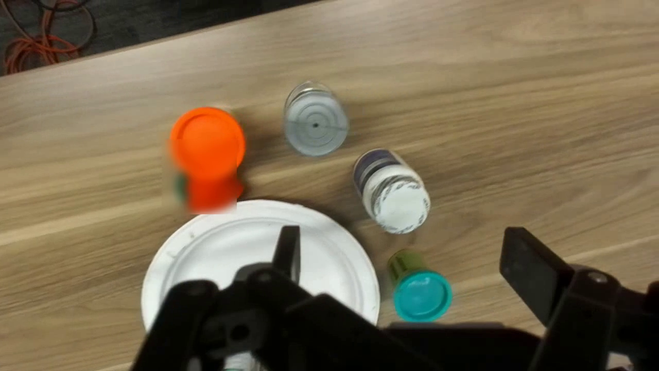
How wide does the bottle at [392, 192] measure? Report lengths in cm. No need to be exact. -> 5
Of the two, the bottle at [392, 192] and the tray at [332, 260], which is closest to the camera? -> bottle
